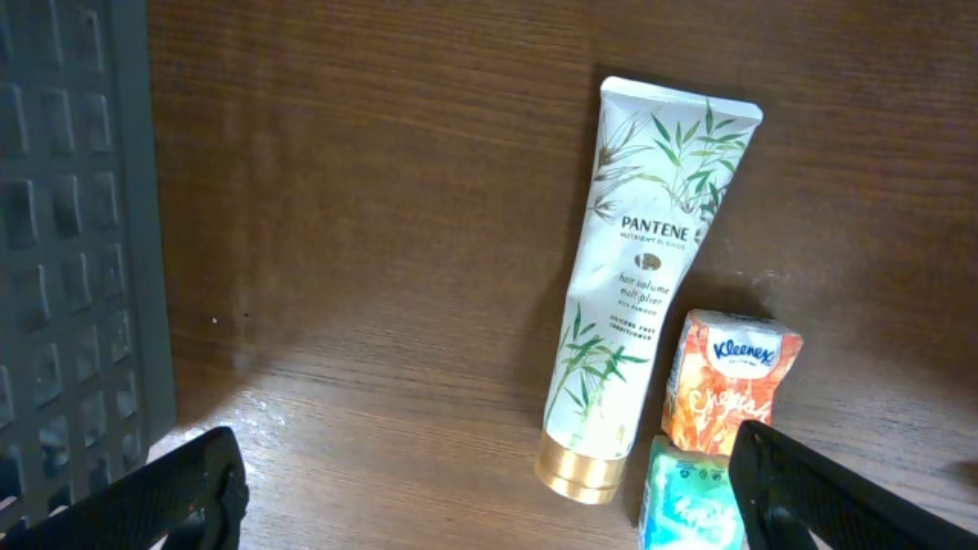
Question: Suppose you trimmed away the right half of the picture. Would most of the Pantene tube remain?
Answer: No.

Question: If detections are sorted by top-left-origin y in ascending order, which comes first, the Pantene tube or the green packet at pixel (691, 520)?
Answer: The Pantene tube.

